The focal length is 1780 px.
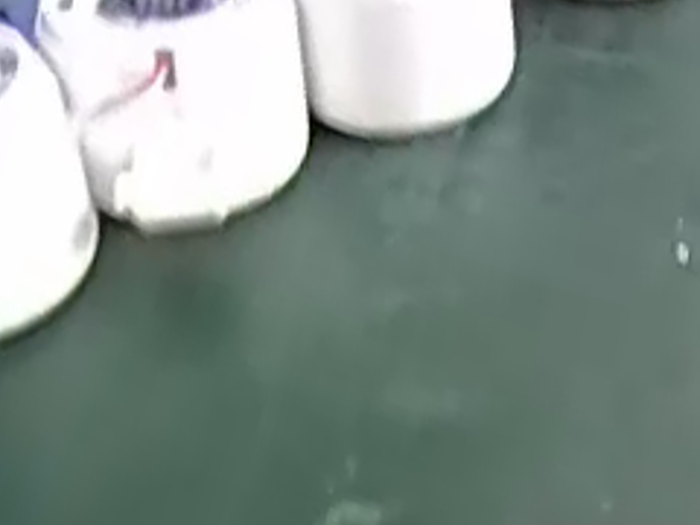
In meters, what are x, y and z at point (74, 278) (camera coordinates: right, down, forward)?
(-0.060, 0.003, 0.408)

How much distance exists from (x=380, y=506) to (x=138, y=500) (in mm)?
48

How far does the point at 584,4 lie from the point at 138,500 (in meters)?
0.204

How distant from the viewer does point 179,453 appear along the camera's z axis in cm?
37.3

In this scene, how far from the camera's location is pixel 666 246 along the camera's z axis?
1.328 feet

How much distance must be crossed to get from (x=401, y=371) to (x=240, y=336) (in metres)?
0.040

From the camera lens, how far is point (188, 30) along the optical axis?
40.4cm

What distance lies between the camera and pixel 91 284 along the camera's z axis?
16.35 inches

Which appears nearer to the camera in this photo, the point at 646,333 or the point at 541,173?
the point at 646,333

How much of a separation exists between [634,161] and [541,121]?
0.027 metres

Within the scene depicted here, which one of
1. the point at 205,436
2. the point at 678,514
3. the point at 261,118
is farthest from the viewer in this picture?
the point at 261,118

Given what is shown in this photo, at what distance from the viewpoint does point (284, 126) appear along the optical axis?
43.3 centimetres

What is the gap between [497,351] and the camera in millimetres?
386

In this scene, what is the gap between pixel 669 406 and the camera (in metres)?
0.368

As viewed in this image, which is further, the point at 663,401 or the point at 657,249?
the point at 657,249

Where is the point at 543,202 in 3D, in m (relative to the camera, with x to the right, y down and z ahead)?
(0.046, -0.014, 0.425)

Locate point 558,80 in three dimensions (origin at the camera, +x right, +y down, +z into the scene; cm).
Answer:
(5.3, -4.7, 45.7)

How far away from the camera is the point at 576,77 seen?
45.8cm

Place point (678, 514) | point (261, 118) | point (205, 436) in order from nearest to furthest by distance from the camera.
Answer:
point (678, 514) < point (205, 436) < point (261, 118)

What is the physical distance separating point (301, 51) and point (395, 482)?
0.123m

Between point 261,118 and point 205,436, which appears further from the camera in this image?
point 261,118

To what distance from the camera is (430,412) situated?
37.3 centimetres
